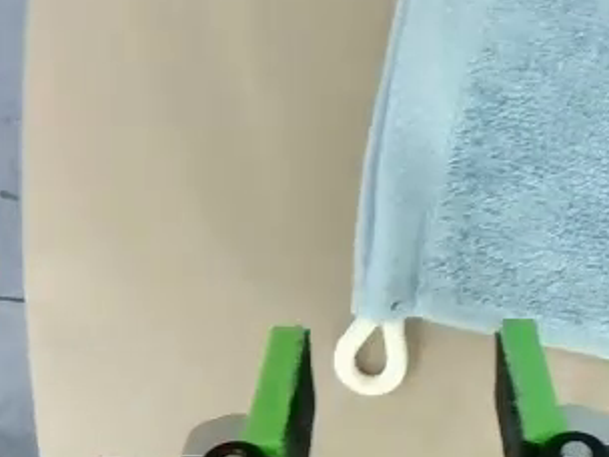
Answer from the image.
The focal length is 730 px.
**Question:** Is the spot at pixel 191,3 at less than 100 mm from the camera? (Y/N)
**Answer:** N

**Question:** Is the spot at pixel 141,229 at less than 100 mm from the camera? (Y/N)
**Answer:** N

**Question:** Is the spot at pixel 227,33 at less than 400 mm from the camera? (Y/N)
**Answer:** Y

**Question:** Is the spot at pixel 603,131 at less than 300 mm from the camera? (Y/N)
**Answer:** Y

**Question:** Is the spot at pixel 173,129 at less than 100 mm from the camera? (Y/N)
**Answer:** N

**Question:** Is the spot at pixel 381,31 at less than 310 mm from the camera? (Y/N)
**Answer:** Y

